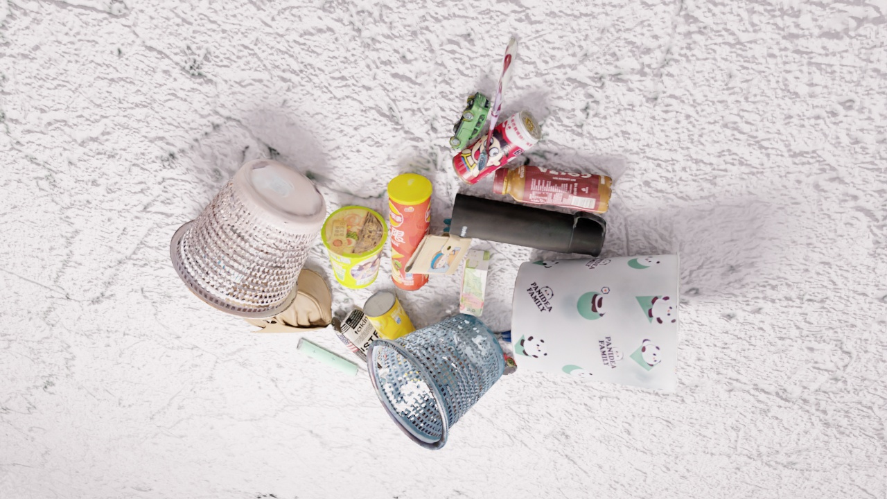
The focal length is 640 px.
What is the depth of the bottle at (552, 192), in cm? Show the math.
Edge pixels: (494, 180), (610, 195)
Actual span across the view ≈ 17.9 cm
Span in the image = sqrt((610 - 494)^2 + (195 - 180)^2) = 117 px
Depth = focal length * actual span / span in the image = 640 * 17.9 / 117 = 97.9 cm
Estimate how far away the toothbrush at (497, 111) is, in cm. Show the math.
Edge pixels: (514, 36), (480, 170)
Actual span across the view ≈ 19.1 cm
Span in the image = sqrt((514 - 480)^2 + (170 - 36)^2) = 138 px
Depth = focal length * actual span / span in the image = 640 * 19.1 / 138 = 88.6 cm
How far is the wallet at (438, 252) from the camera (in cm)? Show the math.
Edge pixels: (404, 270), (471, 239)
Actual span across the view ≈ 12.5 cm
Span in the image = sqrt((471 - 404)^2 + (270 - 239)^2) = 74 px
Depth = focal length * actual span / span in the image = 640 * 12.5 / 74 = 108.1 cm
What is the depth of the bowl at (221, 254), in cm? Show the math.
Edge pixels: (178, 266), (255, 266)
Actual span across the view ≈ 14.0 cm
Span in the image = 255 - 178 = 77 px
Depth = focal length * actual span / span in the image = 640 * 14.0 / 77 = 116.4 cm
